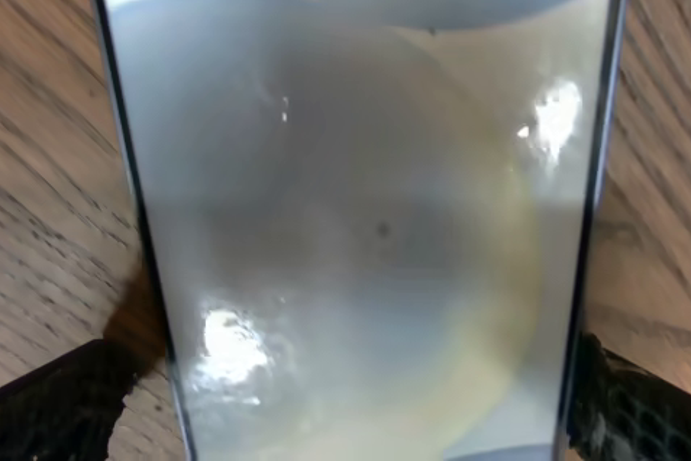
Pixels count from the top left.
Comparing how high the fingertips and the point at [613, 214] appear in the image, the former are lower.
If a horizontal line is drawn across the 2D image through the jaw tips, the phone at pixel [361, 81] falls above it.
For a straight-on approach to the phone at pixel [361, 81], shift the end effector 0.2 cm right and 5.5 cm up.
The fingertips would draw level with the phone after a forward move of 0.9 cm.
